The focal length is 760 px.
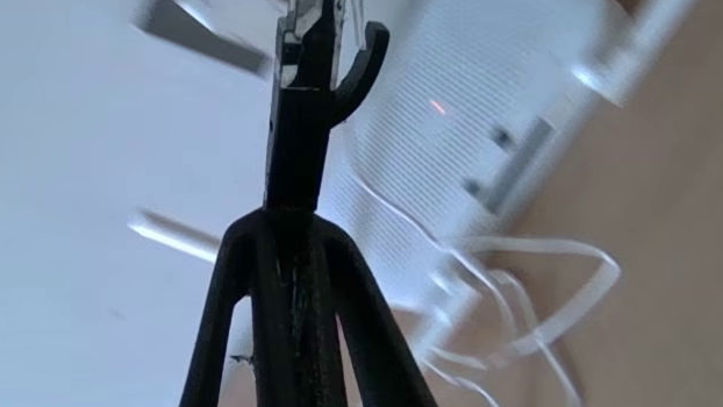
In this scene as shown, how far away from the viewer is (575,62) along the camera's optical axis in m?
0.40

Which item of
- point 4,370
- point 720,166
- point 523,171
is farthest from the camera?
point 4,370

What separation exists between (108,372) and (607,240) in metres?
0.37

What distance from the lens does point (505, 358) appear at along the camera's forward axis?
17.01 inches

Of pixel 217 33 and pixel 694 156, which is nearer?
pixel 694 156

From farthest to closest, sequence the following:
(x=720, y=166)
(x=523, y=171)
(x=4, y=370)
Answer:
(x=4, y=370), (x=523, y=171), (x=720, y=166)

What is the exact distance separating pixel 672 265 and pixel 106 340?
0.38 metres

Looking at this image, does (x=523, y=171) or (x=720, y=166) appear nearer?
(x=720, y=166)

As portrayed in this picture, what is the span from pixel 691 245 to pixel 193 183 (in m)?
0.29

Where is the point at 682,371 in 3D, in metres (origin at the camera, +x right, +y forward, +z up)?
(0.139, 0.365, -0.076)

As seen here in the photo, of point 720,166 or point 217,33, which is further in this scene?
point 217,33

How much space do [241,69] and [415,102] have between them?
10.8 centimetres

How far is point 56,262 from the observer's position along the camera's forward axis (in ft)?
1.59

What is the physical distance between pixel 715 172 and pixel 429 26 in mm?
175

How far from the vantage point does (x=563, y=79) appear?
40.4 centimetres

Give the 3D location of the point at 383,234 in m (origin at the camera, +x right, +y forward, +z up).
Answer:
(0.010, 0.471, -0.019)

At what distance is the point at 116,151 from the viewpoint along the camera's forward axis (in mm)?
465

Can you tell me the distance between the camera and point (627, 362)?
15.12 inches

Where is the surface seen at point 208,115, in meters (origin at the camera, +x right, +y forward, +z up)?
(-0.099, 0.483, 0.056)

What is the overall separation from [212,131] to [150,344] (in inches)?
7.31

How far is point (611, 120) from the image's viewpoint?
1.359 feet

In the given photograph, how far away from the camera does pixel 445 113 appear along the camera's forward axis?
0.45 metres

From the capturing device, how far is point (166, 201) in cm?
50.4
